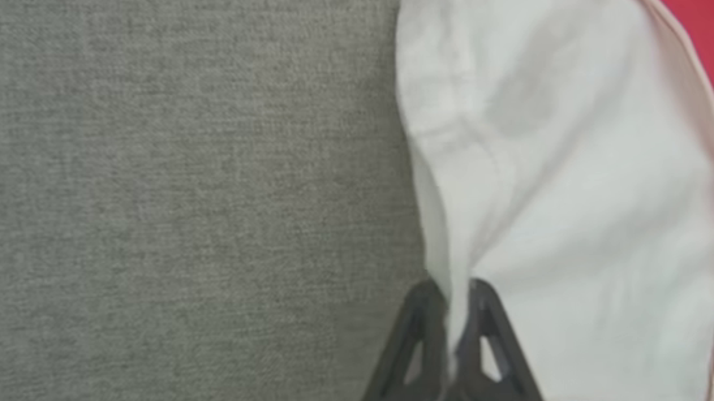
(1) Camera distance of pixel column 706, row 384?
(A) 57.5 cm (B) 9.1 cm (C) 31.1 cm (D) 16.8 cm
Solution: D
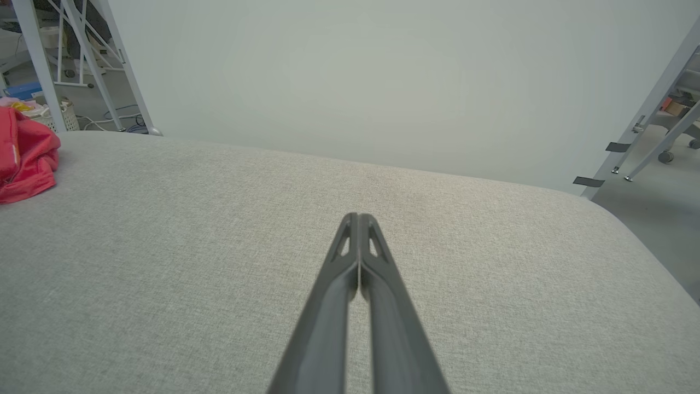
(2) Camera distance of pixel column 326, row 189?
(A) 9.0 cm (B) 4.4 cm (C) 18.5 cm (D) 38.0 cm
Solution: D
